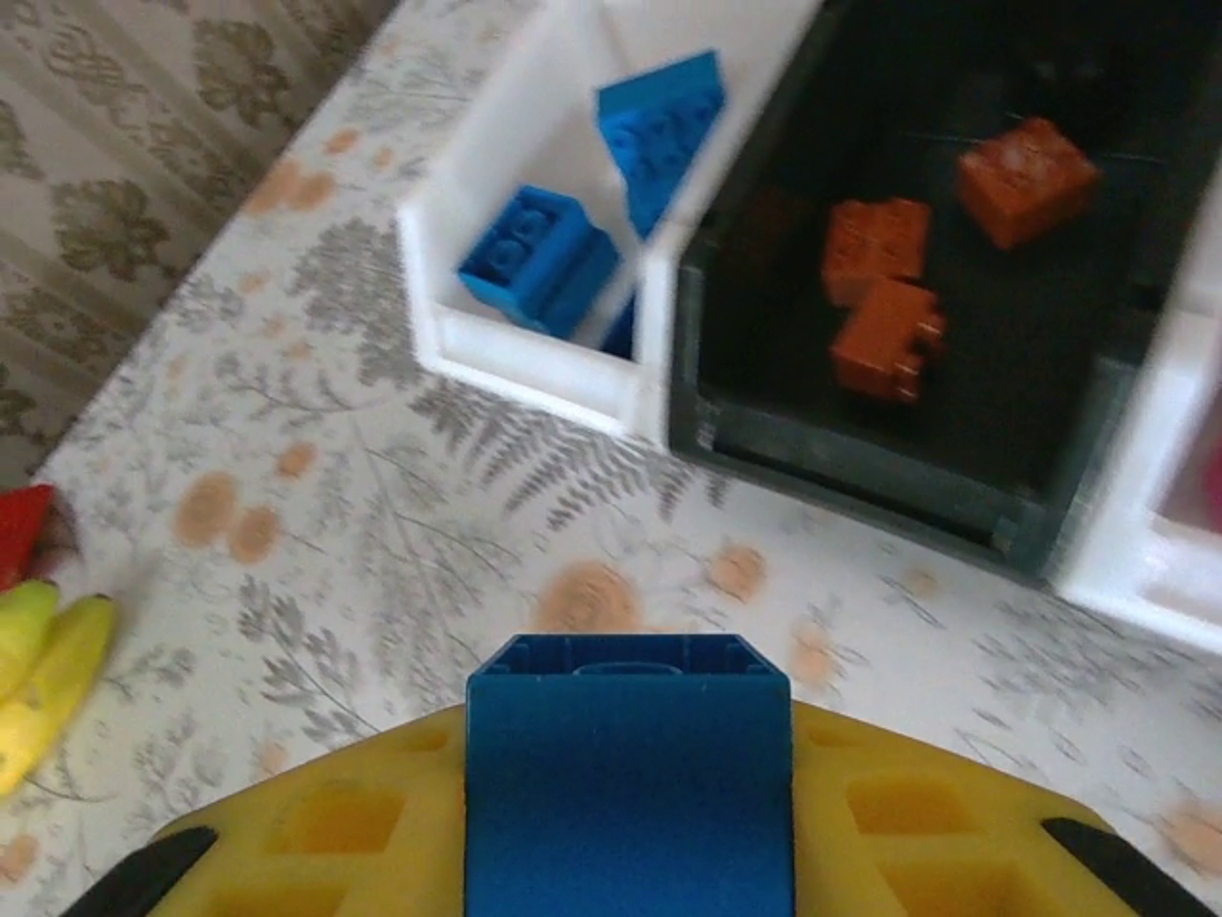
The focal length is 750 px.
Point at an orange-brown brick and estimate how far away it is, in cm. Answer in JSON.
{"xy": [1024, 182], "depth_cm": 25.0}
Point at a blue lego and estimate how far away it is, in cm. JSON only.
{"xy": [631, 759], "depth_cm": 7.3}
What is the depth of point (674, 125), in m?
0.27
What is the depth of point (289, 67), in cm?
53.9
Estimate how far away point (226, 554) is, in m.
0.35
